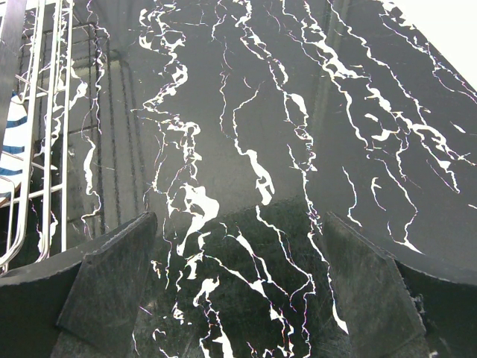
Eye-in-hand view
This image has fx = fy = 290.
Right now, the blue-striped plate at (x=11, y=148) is 22 cm from the gripper tips.
